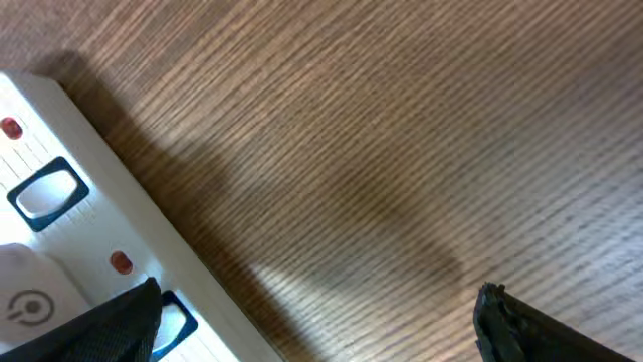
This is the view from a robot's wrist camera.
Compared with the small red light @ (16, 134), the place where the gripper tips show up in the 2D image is lower.
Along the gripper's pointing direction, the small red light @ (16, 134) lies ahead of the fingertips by 2.6 cm.
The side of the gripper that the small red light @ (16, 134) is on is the left.
